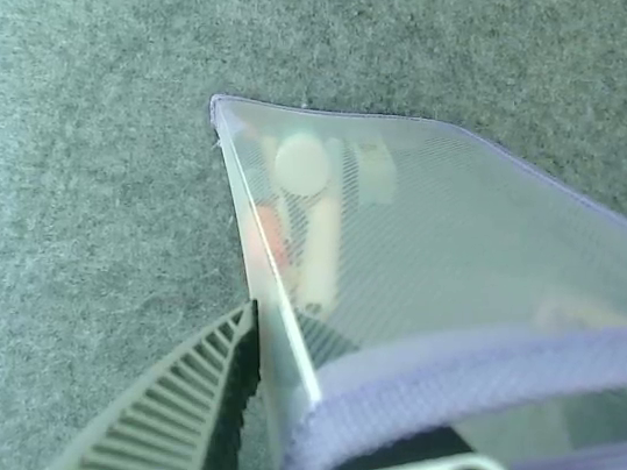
Comparing the point at x=223, y=2 with the point at x=508, y=134, the nearer to the camera is the point at x=223, y=2.
The distance from the camera to the point at x=38, y=62 comes out to 232 mm.
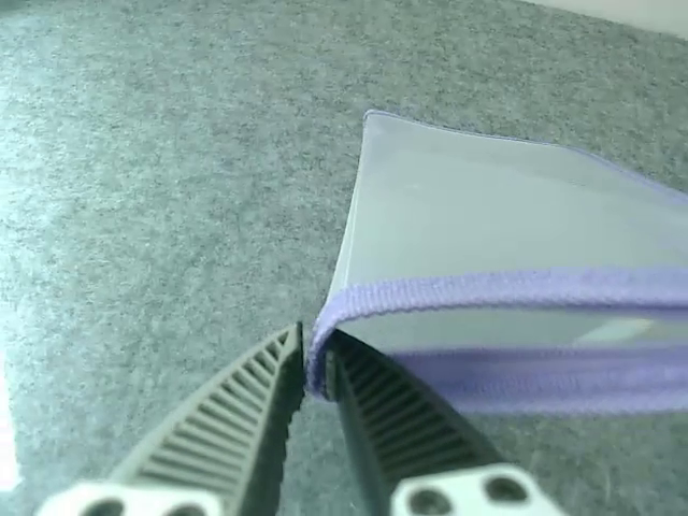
Comparing the point at x=204, y=464 with the point at x=345, y=364, the nearer to the camera is the point at x=204, y=464.
The distance from the camera to the point at x=604, y=119 comes out to 281 mm.
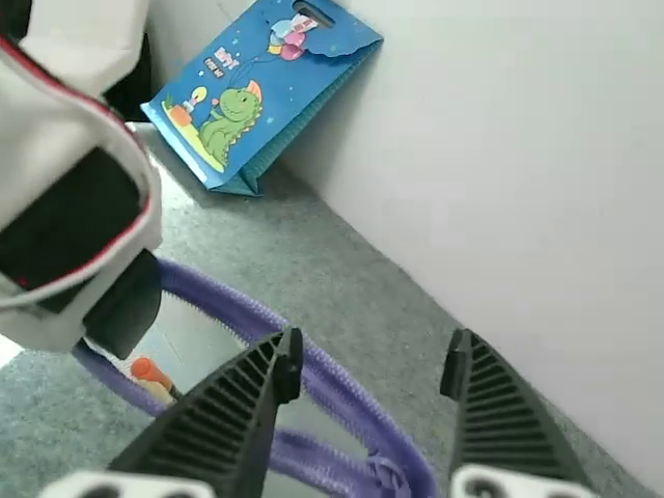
Comparing the point at x=384, y=245 with the point at x=544, y=104, the nearer to the camera is the point at x=544, y=104.
The distance from the camera to the point at x=49, y=372 comes out to 325 mm.
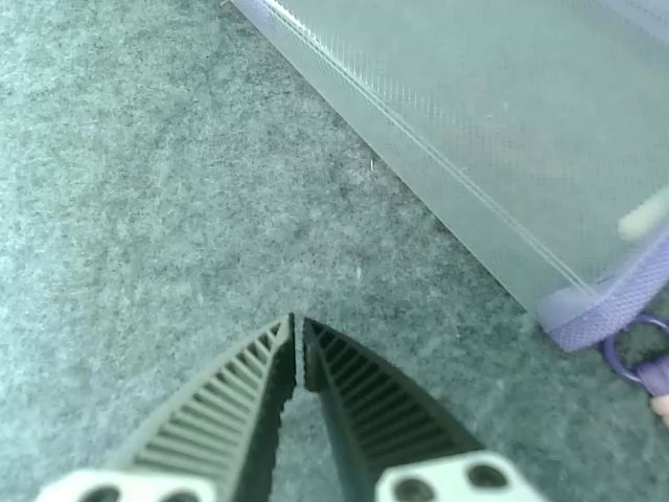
The distance from the camera to the point at x=152, y=445 comes out to 88 mm.
